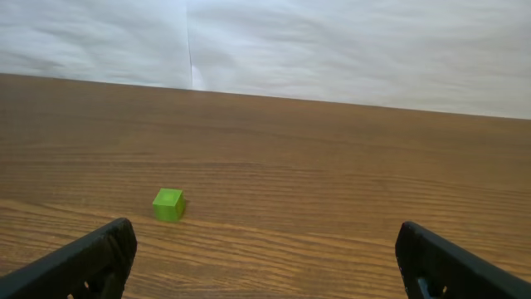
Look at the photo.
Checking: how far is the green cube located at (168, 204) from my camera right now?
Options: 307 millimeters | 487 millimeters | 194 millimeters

307 millimeters

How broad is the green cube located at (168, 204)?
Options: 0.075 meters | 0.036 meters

0.036 meters

